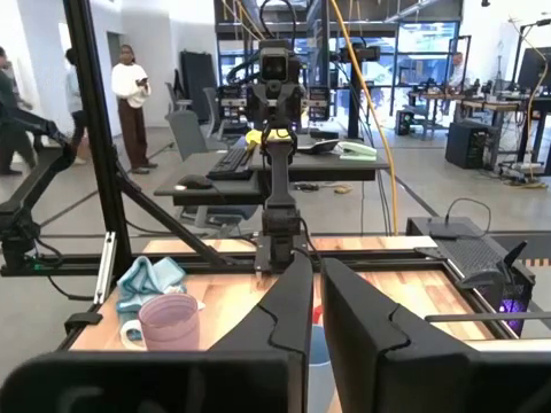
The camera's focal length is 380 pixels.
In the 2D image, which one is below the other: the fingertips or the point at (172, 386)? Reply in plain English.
In the 2D image, the point at (172, 386) is below the fingertips.

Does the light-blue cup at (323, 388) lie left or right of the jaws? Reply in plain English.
right

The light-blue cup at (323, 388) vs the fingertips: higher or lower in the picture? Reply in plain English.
In the picture, the light-blue cup at (323, 388) appears lower than the fingertips.

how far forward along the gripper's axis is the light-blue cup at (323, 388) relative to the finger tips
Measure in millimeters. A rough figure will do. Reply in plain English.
Something like 261 millimeters.

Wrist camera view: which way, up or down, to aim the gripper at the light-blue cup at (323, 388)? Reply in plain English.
Go down.

